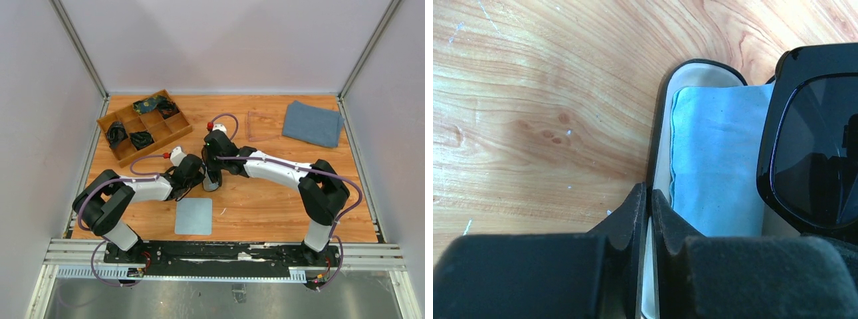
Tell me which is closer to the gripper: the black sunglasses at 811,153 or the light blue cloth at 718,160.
the light blue cloth

